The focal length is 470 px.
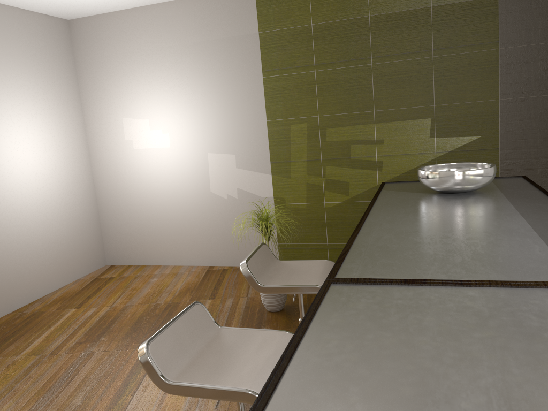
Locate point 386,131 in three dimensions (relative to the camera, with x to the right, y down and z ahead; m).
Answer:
(1.03, -0.68, 4.35)

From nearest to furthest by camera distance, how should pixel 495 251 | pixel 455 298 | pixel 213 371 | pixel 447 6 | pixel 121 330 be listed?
pixel 455 298
pixel 495 251
pixel 213 371
pixel 121 330
pixel 447 6

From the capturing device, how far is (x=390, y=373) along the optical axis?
67cm

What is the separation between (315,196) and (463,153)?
1403 mm

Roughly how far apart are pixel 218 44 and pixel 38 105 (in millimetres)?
1870

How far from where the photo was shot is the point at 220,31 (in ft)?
15.2

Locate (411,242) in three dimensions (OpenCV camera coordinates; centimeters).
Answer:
(38, 10, 132)

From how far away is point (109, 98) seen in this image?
5148 mm

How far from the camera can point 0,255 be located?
4212 mm

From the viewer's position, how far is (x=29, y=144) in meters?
4.56

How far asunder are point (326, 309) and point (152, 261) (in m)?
4.74

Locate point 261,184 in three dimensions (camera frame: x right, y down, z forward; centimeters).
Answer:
(-13, -21, 481)

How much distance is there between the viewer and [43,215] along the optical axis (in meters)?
4.69

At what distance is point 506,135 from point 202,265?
326cm

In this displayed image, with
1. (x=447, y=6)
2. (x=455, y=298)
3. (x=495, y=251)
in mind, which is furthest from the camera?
(x=447, y=6)

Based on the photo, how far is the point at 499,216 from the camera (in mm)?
1523

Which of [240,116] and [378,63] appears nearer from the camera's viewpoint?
[378,63]

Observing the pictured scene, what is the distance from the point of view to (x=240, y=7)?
4.53m

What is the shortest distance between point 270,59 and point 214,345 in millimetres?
3442

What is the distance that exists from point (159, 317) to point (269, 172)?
5.79 ft

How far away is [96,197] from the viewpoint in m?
5.45

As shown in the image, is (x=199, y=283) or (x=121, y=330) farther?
(x=199, y=283)
